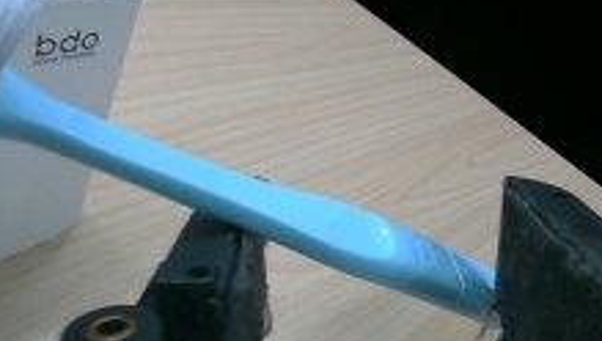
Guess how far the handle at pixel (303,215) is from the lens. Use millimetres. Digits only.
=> 87
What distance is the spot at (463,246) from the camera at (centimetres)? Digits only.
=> 34.5
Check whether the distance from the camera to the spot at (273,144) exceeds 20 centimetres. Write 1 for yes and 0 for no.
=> 1
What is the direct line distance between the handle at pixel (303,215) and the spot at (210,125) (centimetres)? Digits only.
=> 26.6
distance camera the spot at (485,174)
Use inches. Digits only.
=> 16.6
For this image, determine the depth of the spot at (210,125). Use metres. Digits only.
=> 0.345
